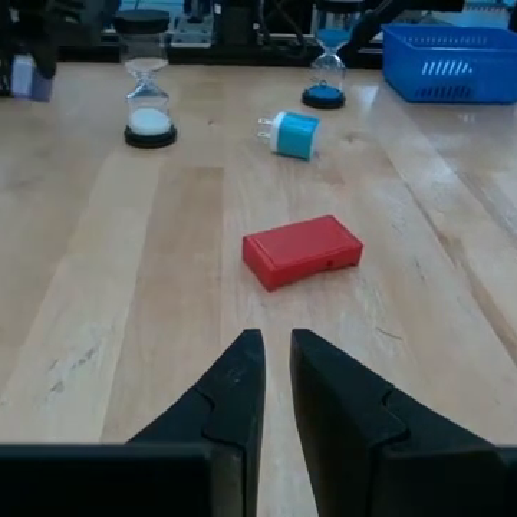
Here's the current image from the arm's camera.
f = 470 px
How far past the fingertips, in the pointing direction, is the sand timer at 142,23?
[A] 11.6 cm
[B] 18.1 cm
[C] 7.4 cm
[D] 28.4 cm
D
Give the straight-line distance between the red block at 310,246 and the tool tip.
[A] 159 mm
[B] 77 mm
A
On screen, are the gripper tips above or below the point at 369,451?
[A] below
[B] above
B
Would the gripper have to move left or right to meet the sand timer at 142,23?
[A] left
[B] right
A
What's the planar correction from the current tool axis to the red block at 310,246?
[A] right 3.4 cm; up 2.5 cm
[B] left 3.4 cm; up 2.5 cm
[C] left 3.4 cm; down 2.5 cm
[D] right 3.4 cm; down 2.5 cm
D
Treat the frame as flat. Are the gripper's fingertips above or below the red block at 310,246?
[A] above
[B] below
B
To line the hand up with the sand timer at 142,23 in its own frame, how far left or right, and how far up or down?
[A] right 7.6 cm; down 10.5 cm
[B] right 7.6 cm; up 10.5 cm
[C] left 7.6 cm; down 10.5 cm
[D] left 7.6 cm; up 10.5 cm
D
